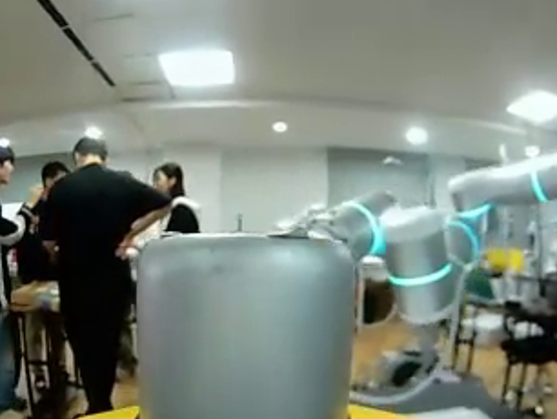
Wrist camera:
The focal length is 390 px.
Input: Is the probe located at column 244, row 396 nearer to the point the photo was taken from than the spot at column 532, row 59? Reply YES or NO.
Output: YES
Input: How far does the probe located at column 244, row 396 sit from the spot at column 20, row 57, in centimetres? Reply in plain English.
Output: The direct distance between the spot at column 20, row 57 and the probe located at column 244, row 396 works out to 341.3 cm.
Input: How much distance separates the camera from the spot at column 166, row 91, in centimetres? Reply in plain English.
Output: The z-distance from the camera to the spot at column 166, row 91 is 364.2 cm.
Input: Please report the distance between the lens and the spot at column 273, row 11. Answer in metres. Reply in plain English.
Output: The camera sees the spot at column 273, row 11 at a depth of 2.418 m.
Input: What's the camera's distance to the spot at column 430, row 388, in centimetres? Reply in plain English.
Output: Measured from the camera, the spot at column 430, row 388 is 76.1 cm away.
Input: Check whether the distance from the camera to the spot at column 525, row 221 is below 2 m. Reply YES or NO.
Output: NO
